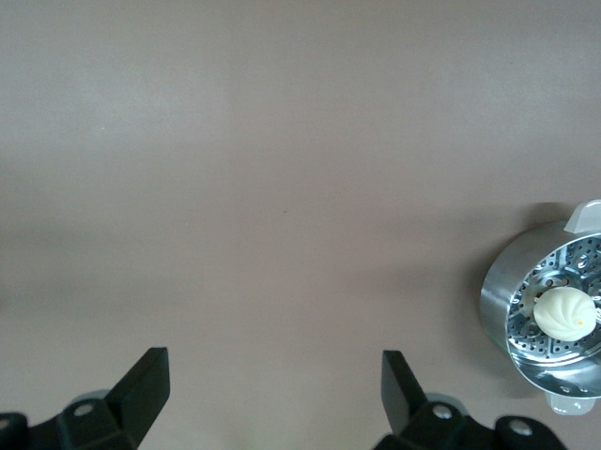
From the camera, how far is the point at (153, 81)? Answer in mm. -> 487 mm
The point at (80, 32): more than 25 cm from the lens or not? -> Yep
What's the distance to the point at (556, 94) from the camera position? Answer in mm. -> 487 mm
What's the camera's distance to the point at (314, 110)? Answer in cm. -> 49.4 cm
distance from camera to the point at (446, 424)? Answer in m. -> 0.099 m
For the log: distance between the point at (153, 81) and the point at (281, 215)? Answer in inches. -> 9.9 in
